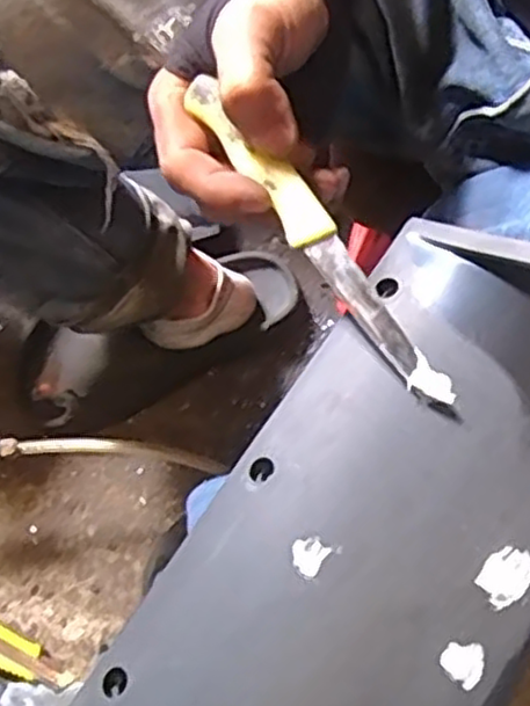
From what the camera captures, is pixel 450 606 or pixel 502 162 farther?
pixel 502 162

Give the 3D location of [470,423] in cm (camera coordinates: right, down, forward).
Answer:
(7.2, 2.5, 27.6)

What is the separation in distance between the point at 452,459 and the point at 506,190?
17.1cm

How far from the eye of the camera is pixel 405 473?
0.28 meters

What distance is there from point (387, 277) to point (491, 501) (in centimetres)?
9.3

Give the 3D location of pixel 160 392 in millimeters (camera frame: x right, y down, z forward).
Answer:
(-99, 37, 756)

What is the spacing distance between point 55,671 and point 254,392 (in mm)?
307

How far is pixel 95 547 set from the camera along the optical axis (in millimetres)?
749

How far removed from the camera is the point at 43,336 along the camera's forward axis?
77.2cm

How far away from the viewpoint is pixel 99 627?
734 millimetres

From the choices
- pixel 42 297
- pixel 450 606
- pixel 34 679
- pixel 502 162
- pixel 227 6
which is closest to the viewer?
pixel 450 606

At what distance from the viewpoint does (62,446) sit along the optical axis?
0.68m

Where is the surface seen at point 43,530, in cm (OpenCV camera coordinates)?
(-20.7, 16.6, 75.3)

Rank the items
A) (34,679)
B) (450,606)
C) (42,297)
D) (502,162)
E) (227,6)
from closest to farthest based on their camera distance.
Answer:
(450,606) < (227,6) < (502,162) < (42,297) < (34,679)

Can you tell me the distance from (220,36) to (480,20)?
0.445 ft

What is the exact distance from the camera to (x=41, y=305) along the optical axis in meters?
0.57

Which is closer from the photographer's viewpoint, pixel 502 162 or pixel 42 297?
pixel 502 162

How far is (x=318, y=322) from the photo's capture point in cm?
78.1

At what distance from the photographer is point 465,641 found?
26.0 cm

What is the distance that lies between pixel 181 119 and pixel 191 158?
2.2 centimetres

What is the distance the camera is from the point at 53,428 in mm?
738

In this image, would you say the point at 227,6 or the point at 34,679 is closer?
the point at 227,6

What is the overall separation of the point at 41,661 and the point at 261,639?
1.735ft
